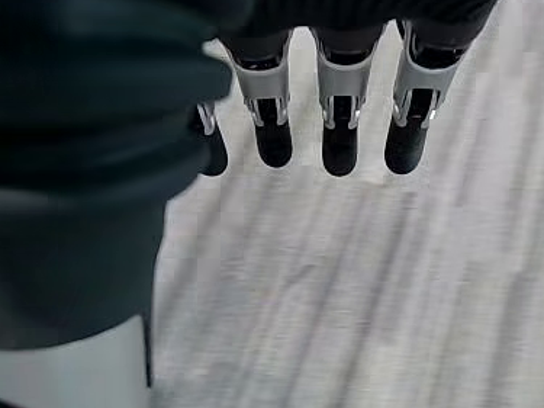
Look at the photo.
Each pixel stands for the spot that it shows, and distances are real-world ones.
> distance from pixel [464, 170] to pixel [344, 276]?
27.3 centimetres.
> Is distance camera to pixel [464, 170] smaller than 33 centimetres? True or false?
False.
> Could you estimate how far pixel [327, 6] is from the camera?
7.1 centimetres.
> Guess how far pixel [205, 394] is from the lens.
57.7 centimetres.
> I'm checking: pixel [344, 276] further than 100 centimetres from the camera? True or false?
False.
